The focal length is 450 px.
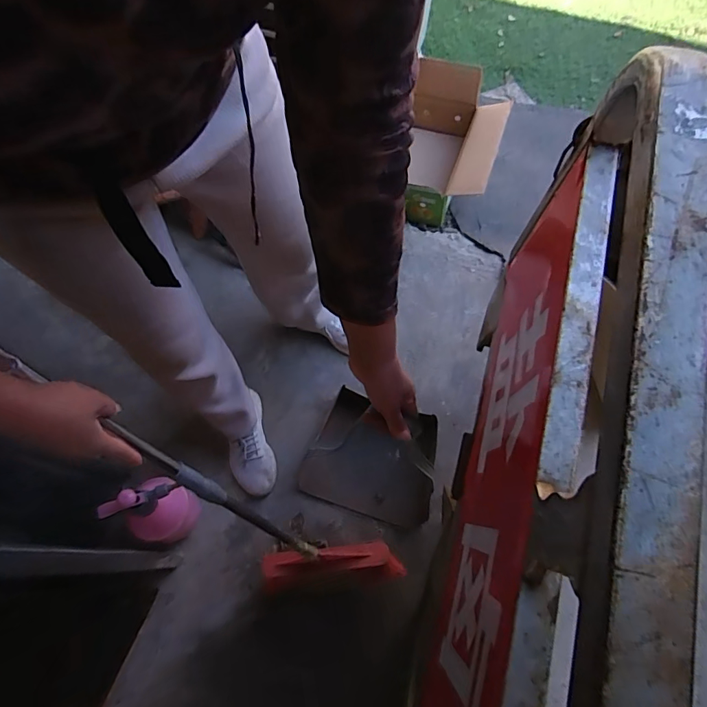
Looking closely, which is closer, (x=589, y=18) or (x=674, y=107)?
(x=674, y=107)

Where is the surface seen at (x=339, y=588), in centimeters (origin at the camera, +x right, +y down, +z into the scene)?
(-3.2, 53.3, 101.1)

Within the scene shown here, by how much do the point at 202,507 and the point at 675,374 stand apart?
3.517ft

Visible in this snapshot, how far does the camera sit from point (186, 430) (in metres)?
1.105

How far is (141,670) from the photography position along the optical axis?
3.221 ft

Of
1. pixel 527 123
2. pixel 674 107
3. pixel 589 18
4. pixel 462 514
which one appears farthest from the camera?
pixel 589 18

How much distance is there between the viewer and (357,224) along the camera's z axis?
39.4 centimetres

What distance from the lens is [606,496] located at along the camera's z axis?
232 mm

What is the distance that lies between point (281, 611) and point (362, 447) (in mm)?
410

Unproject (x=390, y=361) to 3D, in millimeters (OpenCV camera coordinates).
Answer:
(42, 9, 514)

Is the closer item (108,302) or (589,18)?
(108,302)

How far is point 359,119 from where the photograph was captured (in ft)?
1.016

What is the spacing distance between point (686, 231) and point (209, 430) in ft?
3.506

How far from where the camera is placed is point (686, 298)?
0.839 feet

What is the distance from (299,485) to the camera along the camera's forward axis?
1115 millimetres

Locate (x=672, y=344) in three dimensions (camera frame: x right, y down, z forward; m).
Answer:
(0.177, -0.005, 0.247)

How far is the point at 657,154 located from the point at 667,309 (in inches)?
4.37

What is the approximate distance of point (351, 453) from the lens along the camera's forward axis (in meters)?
1.121

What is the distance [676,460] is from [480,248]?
1.243 m

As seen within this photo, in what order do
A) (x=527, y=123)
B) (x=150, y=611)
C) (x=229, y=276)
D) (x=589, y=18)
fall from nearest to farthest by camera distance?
1. (x=150, y=611)
2. (x=229, y=276)
3. (x=527, y=123)
4. (x=589, y=18)

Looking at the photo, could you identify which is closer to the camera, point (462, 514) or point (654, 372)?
point (654, 372)

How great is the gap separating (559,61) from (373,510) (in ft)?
5.922

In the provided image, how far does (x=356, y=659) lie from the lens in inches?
36.55
